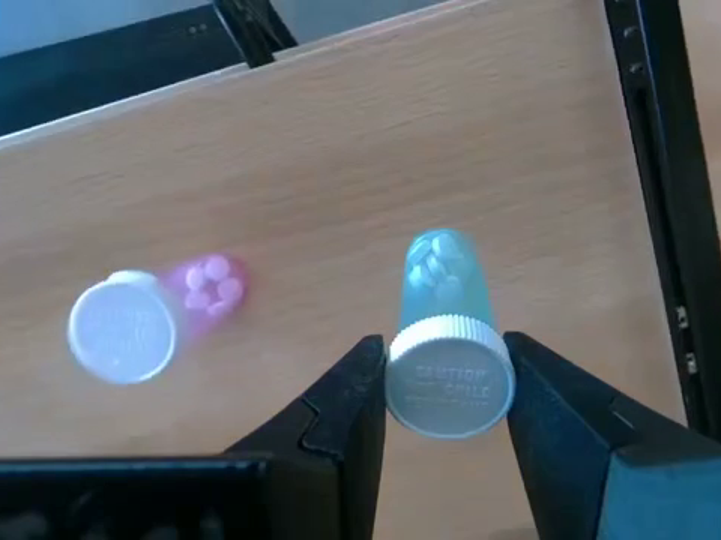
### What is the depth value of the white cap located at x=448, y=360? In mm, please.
~93 mm.

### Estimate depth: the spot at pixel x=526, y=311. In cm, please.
~17.6 cm.

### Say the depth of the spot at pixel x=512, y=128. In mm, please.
~166 mm.

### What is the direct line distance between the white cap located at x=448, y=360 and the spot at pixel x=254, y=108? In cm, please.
~12.1 cm.

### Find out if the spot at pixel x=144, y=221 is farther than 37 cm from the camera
No.

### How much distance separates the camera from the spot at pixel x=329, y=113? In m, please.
~0.171 m.

